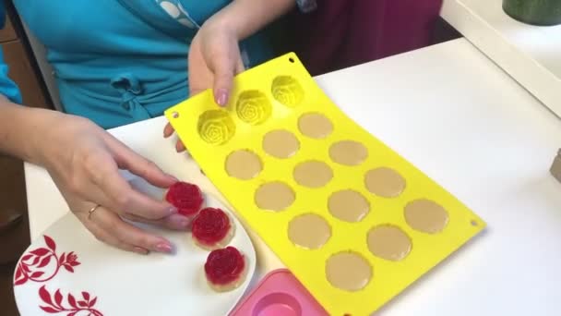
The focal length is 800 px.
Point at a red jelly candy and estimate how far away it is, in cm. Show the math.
Location: (185, 198)
Edge pixels: (169, 188), (199, 207)
Apparent size = √((199 - 169)² + (207 - 188)²) = 36 px
True size ≈ 3.3 cm
Depth = focal length × true size / apparent size = 800 × 3.3 / 36 = 73.3 cm
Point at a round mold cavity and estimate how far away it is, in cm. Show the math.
Location: (348, 271)
Edge pixels: (326, 265), (371, 277)
Apparent size = √((371 - 326)² + (277 - 265)²) = 47 px
True size ≈ 4.1 cm
Depth = focal length × true size / apparent size = 800 × 4.1 / 47 = 69.8 cm
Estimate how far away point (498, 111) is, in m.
0.85
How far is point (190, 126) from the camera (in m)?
0.80
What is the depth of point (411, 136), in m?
0.83
